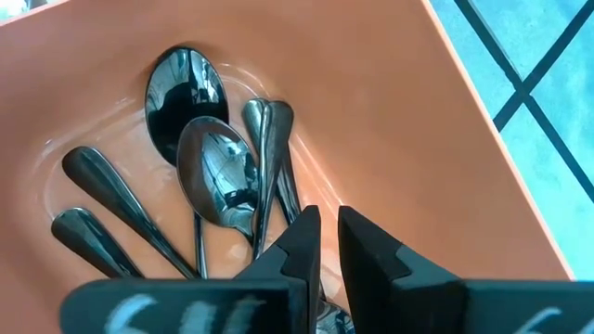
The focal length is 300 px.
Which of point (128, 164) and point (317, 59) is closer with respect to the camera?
point (317, 59)

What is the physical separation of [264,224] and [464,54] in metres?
1.517

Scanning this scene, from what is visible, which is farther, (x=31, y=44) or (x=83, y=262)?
(x=83, y=262)

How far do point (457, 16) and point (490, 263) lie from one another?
5.145 ft

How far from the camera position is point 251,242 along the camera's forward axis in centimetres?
18.8

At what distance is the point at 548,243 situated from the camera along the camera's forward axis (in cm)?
11.1

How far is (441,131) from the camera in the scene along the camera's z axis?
0.390ft

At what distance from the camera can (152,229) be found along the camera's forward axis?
0.564ft

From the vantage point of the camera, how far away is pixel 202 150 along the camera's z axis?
0.489ft

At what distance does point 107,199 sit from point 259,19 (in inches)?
4.95

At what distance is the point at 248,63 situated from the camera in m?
0.180

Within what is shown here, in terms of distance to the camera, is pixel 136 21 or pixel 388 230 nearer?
pixel 136 21

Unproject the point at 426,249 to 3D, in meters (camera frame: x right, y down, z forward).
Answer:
(0.071, 0.046, 0.170)

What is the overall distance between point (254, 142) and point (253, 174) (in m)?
0.031

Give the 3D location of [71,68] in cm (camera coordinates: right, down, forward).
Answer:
(-9.6, -4.2, 12.4)

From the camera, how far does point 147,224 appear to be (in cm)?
17.1

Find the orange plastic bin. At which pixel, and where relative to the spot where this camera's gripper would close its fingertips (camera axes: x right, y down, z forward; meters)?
(399, 121), offset (0.033, -0.039, 0.023)

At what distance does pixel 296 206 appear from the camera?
0.648 ft
